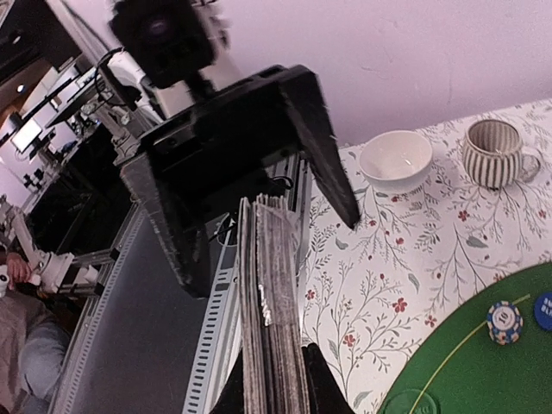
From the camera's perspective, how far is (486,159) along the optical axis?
1.072 feet

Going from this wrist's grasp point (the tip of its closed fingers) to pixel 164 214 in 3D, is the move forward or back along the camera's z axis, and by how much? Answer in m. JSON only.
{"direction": "forward", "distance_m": 0.031}

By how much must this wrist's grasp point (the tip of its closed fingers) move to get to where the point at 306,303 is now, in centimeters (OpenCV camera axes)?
(3.9, 8.5, 30.3)

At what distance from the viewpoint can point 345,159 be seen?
566mm

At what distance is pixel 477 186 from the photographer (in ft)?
1.26

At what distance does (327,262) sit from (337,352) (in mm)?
139

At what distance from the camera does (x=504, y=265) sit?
0.954 ft

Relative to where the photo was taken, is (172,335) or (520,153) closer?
(520,153)

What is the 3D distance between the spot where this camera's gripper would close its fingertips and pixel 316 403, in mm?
38

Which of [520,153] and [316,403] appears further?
[520,153]

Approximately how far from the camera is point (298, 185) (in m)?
0.58

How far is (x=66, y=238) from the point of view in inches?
106.45

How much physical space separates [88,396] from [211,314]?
35.7 centimetres

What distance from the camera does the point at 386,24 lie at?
0.45 meters

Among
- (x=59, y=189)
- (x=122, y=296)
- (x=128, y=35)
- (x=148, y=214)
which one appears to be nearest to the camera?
(x=128, y=35)

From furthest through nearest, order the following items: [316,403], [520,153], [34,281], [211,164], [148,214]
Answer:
[34,281]
[520,153]
[211,164]
[148,214]
[316,403]

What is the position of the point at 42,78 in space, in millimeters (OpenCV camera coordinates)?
(-3147, -1690, 2808)

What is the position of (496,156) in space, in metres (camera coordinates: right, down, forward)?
(0.292, -0.065, 0.315)

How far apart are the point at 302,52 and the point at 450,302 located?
49.2cm

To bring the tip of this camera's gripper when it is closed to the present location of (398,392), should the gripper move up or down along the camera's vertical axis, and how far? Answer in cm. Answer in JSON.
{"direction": "down", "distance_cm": 15.4}

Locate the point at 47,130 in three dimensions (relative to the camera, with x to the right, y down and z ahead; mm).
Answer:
(-2714, -876, 2646)

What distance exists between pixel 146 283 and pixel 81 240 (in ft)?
9.72

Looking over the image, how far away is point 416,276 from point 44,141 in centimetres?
359.0

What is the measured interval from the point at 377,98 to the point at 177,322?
0.58 meters

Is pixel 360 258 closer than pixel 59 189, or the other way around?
pixel 360 258

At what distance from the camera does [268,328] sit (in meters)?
0.08

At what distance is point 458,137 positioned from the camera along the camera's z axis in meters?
0.46
